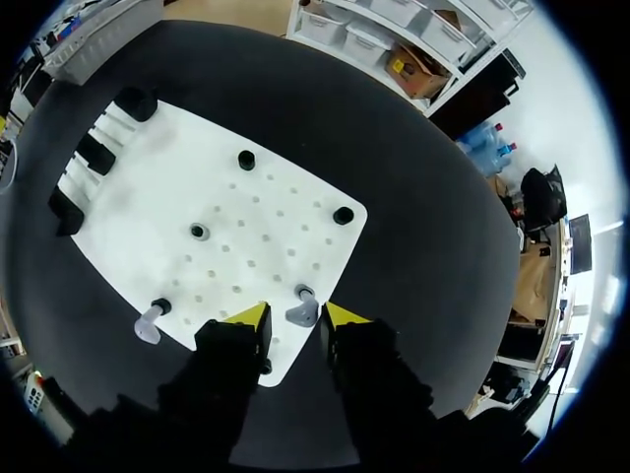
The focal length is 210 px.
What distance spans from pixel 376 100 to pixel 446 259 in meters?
0.188

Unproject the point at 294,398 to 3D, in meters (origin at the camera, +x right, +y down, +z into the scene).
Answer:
(-0.007, 0.135, 0.126)

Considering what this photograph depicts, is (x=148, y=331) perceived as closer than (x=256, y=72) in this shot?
Yes

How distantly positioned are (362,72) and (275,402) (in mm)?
357

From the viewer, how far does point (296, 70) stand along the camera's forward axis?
0.584ft

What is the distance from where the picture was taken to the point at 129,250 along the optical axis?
0.379 feet

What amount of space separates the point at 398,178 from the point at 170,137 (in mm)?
204

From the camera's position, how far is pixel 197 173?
13.6 centimetres

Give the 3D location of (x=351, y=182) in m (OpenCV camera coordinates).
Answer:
(0.040, -0.038, 0.164)

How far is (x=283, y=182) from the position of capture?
147 millimetres

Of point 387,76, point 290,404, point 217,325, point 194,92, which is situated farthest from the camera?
point 387,76

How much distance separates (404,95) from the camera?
3.562 ft

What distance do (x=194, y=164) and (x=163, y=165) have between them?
0.028 m

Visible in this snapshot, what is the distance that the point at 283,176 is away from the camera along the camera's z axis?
0.485ft

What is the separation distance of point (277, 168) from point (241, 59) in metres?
0.157

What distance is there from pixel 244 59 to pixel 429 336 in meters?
0.353

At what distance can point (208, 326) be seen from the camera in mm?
78

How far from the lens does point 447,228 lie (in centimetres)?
18.0

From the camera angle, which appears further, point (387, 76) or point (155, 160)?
point (387, 76)

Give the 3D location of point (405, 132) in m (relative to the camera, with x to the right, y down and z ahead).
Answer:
(0.111, -0.106, 0.189)

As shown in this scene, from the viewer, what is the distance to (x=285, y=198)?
0.478 ft

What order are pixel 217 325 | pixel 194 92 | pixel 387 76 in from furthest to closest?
pixel 387 76
pixel 194 92
pixel 217 325

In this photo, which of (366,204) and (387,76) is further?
(387,76)
